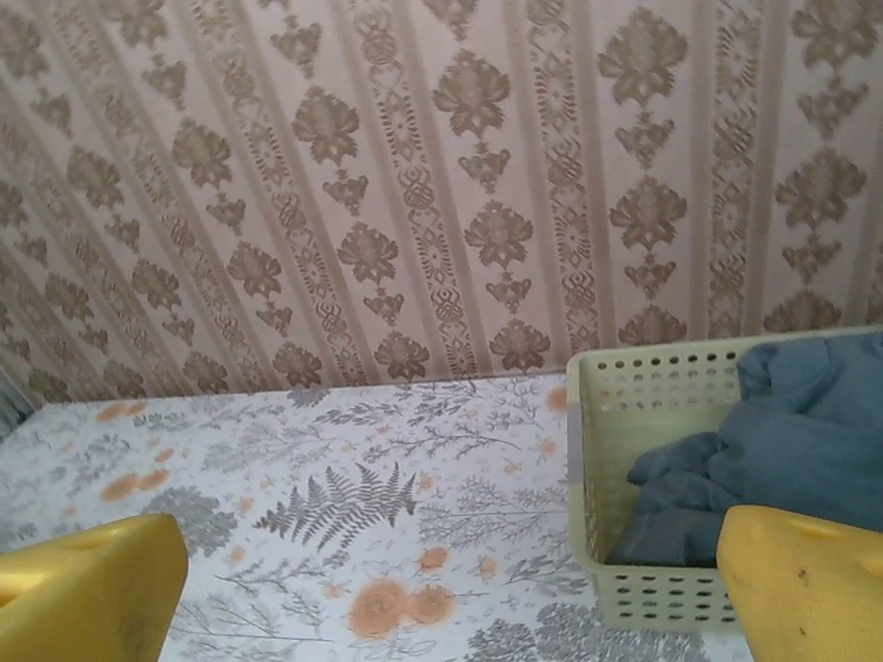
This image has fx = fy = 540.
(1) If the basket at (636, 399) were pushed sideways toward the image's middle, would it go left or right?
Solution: Left
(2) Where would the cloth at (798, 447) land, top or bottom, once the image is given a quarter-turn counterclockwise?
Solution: Top
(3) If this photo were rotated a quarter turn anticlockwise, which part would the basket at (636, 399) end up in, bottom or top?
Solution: Top
